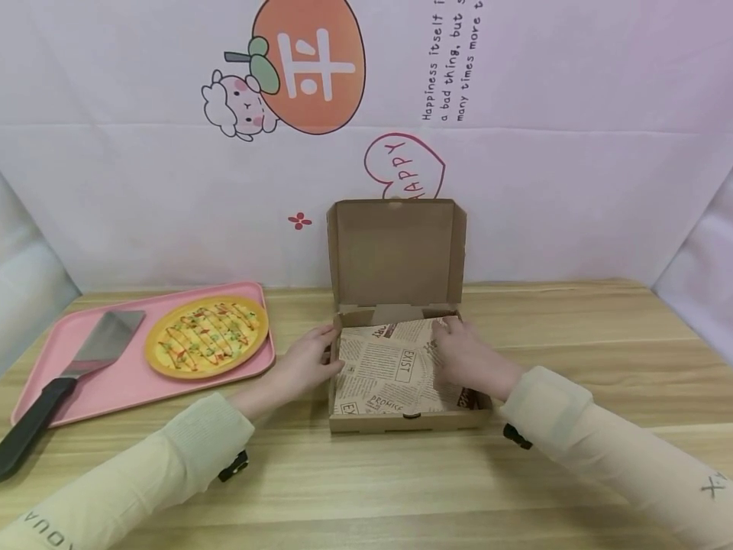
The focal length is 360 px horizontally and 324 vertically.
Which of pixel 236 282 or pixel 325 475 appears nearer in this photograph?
pixel 325 475

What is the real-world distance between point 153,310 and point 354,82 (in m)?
0.478

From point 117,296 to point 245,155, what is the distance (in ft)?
1.292

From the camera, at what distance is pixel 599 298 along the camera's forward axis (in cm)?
60.3

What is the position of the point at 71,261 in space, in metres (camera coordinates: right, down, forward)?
(-0.475, -0.024, 0.598)

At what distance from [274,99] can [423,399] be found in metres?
0.442

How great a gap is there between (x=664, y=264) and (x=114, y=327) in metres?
1.004

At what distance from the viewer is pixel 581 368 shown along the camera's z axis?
0.495 metres

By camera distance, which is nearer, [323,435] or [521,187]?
[323,435]

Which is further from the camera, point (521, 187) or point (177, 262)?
point (177, 262)

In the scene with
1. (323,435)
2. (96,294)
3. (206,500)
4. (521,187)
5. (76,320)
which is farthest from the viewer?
(96,294)

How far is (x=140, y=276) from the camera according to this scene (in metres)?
0.629

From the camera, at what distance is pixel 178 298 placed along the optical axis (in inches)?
23.80

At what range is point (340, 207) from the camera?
21.02 inches

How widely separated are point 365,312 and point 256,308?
0.569ft

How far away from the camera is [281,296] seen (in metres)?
0.624

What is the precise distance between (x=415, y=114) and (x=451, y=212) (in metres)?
0.163

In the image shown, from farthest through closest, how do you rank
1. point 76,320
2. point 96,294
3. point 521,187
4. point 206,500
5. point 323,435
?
1. point 96,294
2. point 76,320
3. point 521,187
4. point 323,435
5. point 206,500

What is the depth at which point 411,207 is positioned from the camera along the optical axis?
536 millimetres

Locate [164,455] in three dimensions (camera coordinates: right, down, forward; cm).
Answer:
(-15.9, 15.9, 29.1)

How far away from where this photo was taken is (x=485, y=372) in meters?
0.354

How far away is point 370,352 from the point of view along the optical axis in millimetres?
516

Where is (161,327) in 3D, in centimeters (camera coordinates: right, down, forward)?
(-30.6, 8.7, 55.2)
